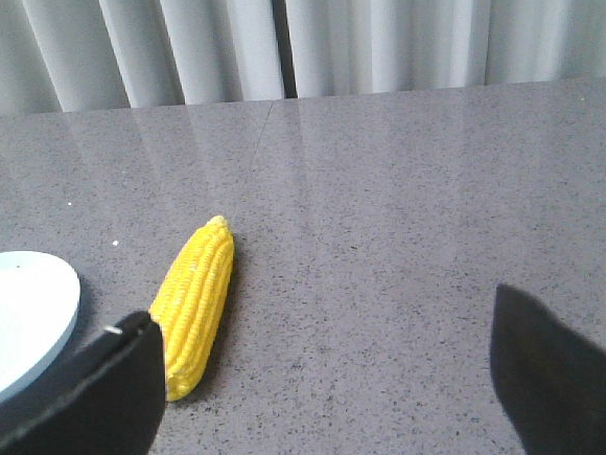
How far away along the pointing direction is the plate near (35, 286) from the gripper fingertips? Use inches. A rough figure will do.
roughly 12 inches
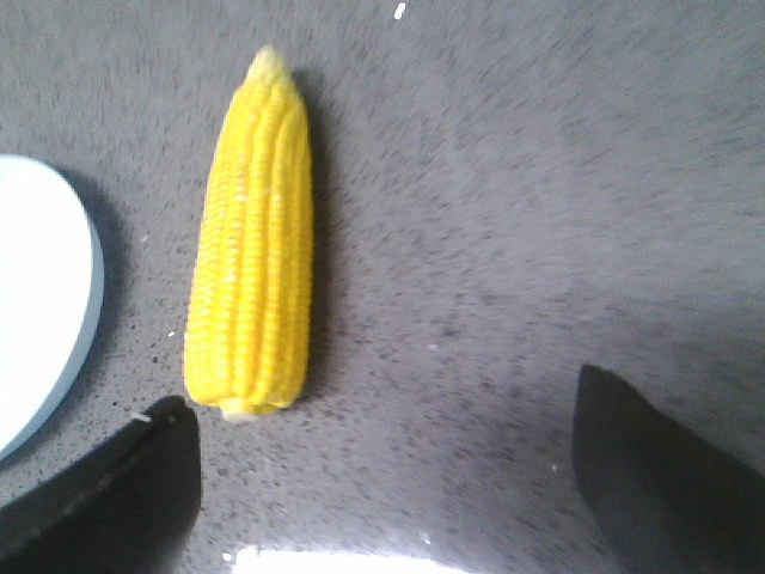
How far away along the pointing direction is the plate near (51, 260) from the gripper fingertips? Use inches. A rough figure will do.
roughly 8 inches
